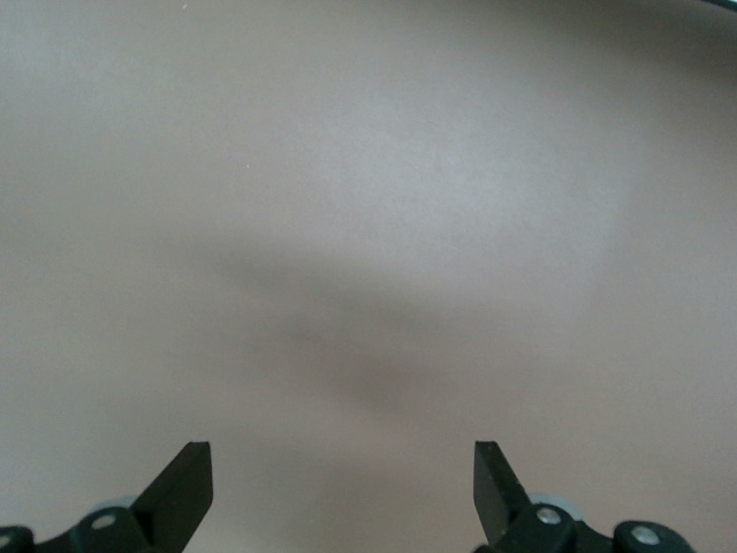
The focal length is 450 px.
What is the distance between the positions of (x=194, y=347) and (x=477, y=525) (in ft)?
1.250

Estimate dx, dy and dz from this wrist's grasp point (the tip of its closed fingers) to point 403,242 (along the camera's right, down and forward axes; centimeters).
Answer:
(4.3, -10.3, 30.5)

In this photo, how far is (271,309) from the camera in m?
0.487

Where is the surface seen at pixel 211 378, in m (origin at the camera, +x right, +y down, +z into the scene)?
(-0.181, 0.109, 0.500)

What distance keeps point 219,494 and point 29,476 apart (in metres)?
0.230

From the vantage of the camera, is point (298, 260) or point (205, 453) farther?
point (298, 260)

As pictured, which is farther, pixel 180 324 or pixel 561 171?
pixel 180 324

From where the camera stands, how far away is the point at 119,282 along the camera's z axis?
1.609 feet

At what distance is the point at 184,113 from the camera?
1.516ft

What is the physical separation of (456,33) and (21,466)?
27.08 inches

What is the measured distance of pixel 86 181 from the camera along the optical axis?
476 mm

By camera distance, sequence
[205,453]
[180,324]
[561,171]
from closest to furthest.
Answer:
[205,453] → [561,171] → [180,324]

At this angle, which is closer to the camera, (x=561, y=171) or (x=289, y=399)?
(x=561, y=171)

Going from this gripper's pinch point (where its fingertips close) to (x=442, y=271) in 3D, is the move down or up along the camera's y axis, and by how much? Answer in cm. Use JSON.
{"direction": "up", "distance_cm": 7.3}

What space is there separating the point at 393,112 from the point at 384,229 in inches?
4.69

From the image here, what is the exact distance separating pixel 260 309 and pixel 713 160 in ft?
1.604

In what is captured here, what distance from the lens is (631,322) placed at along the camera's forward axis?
0.469 metres

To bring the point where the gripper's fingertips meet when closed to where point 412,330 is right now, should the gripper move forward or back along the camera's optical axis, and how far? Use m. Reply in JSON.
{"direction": "forward", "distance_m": 0.318}

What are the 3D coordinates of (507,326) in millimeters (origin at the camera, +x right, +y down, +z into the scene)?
(144, 48, 476)

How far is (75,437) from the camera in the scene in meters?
0.518

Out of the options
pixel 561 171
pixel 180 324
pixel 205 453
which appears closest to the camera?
pixel 205 453

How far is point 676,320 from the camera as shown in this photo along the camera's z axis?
46.7 cm

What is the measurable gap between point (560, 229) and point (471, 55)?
19.7 centimetres

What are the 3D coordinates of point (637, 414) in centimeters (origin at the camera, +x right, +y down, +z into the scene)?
(28.9, 14.5, 48.2)

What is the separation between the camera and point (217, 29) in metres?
0.449

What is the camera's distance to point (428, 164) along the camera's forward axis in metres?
0.457

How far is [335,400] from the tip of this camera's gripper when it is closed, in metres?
0.341
